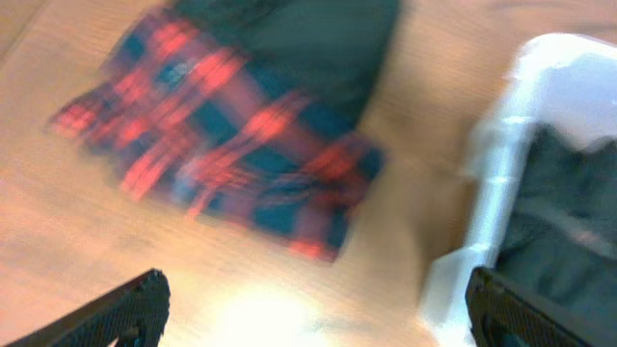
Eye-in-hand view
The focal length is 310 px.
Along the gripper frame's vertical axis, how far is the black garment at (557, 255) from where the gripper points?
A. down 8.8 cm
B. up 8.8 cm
A
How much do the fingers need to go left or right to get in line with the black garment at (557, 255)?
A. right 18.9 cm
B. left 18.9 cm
A
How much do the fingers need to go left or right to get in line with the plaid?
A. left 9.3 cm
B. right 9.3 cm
A
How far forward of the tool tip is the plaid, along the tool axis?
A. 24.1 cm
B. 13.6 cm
A
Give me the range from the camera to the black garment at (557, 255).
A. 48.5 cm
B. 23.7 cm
B
